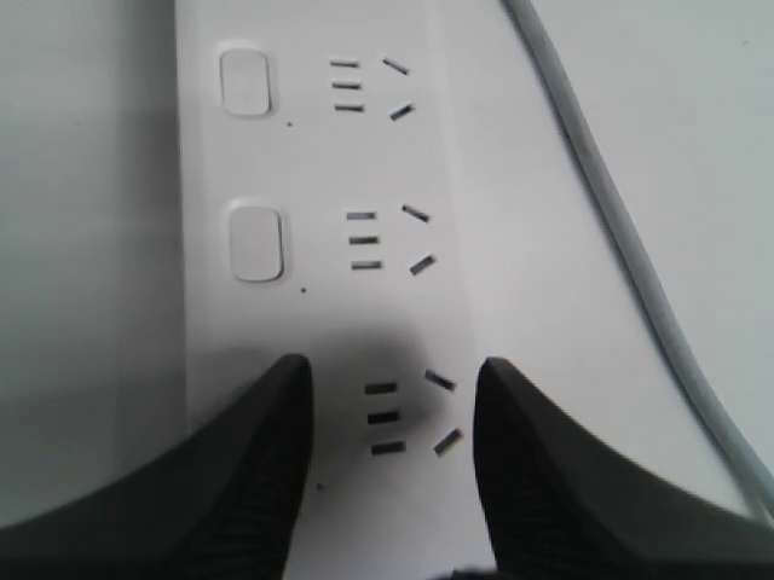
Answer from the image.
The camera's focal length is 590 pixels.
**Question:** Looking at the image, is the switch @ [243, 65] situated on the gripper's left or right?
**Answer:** Left.

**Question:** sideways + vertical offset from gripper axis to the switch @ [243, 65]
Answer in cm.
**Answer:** Left: 3.4 cm and up: 6.8 cm.

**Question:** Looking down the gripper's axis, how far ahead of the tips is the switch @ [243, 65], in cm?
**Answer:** 4.7 cm.

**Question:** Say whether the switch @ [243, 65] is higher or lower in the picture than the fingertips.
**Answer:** Higher.

